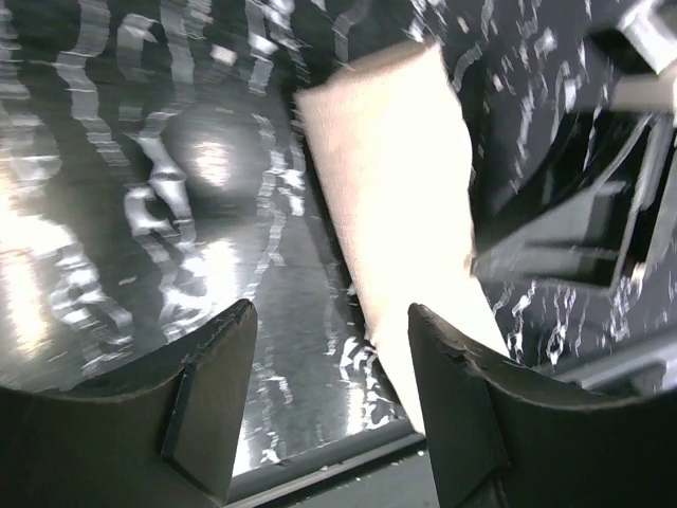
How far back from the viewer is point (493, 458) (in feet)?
0.224

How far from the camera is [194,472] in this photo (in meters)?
0.085

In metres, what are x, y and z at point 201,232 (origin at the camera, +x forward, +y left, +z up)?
(0.222, 0.075, 0.014)

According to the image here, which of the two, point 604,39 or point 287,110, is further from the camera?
point 604,39

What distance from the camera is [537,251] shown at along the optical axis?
0.248 m

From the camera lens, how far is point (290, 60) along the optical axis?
8.60 inches

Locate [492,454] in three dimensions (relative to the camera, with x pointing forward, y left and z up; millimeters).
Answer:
(69, -26, -33)

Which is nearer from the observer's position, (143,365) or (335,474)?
(143,365)

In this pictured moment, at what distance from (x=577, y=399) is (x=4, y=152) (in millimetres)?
222

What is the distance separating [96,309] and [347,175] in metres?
0.148

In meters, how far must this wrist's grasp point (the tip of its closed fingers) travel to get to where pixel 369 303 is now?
0.121

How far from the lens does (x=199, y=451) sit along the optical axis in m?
0.089

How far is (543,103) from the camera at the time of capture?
0.312 meters

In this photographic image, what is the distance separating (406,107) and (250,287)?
0.135m

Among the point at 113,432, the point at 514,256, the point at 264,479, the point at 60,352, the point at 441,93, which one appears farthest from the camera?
the point at 264,479

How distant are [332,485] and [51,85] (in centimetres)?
31.6

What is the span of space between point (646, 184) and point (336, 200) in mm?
165

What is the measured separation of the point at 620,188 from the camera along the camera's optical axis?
223 mm

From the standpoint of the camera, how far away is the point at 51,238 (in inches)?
7.49

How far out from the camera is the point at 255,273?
9.55 inches

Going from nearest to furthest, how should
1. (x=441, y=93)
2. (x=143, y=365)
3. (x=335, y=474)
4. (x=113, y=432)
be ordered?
(x=113, y=432)
(x=143, y=365)
(x=441, y=93)
(x=335, y=474)

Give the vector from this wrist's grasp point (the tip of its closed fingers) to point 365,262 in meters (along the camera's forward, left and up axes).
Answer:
(0.105, -0.017, 0.016)

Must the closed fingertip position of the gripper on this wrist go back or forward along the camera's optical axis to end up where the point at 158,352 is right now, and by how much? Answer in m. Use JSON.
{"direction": "back", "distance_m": 0.056}

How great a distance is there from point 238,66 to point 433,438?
191mm

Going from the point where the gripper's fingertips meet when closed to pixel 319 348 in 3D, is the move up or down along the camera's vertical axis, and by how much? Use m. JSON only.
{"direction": "down", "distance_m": 0.042}

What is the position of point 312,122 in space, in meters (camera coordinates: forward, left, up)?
(0.219, 0.015, 0.072)

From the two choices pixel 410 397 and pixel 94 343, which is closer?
pixel 94 343
